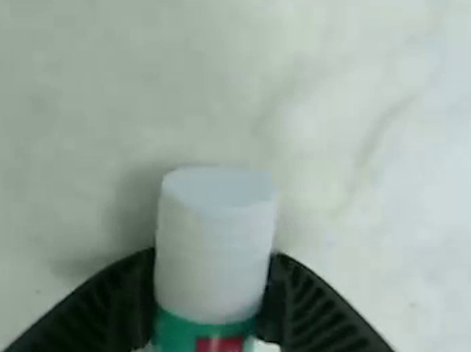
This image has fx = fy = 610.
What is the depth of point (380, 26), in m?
0.12
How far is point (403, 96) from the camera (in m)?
0.12
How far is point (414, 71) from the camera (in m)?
0.12
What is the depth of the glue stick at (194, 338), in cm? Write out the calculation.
True size ≈ 1.9 cm
Edges: (155, 336), (252, 342)
Size in pixels = √((252 - 155)² + (342 - 336)²) = 97 px
Depth = focal length × true size / size in pixels = 610 × 1.9 / 97 = 11.9 cm
